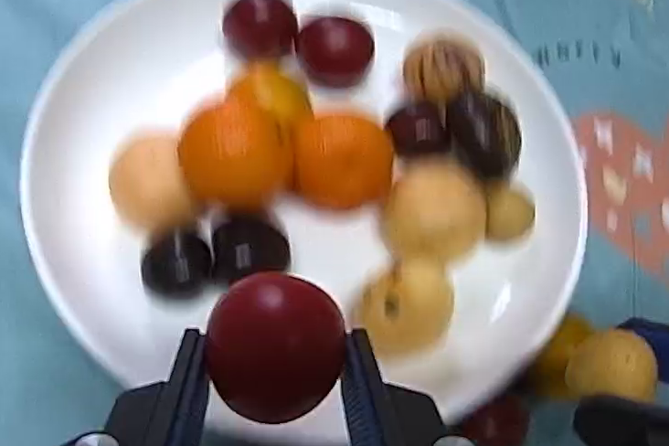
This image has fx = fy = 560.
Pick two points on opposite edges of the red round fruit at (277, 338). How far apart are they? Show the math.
Actual size ≈ 3.3 cm
Edges: (250, 420), (298, 277)
Size in pixels = √((298 − 250)² + (420 − 277)²) = 151 px
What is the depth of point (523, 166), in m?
0.258
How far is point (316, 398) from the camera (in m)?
0.116
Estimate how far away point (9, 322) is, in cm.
21.8
